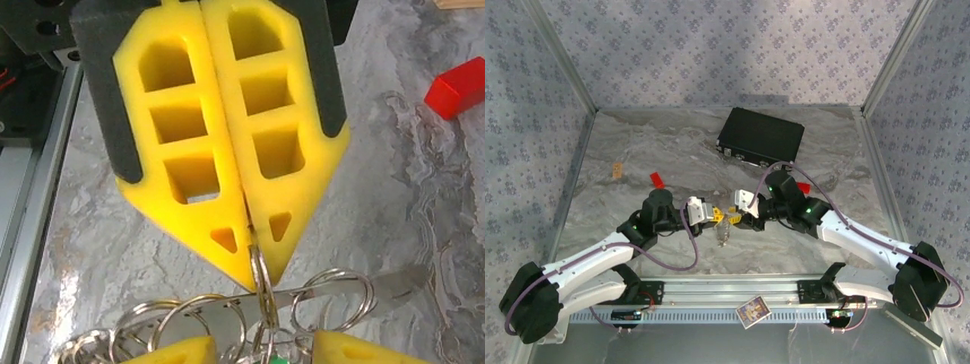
From the lens, the surface at (6, 151) is about 34.0 cm away.
Measured from the camera, the surface at (297, 256) is 30.0 cm away.
Between the surface at (200, 266) and the surface at (23, 15), the one that comes first in depth is the surface at (23, 15).
The estimated depth of the surface at (14, 201) from the camera is 31.5 cm.
The range from the camera to the surface at (351, 300) is 28.3 cm.
The image puts the surface at (190, 101) at a depth of 9.2 cm.
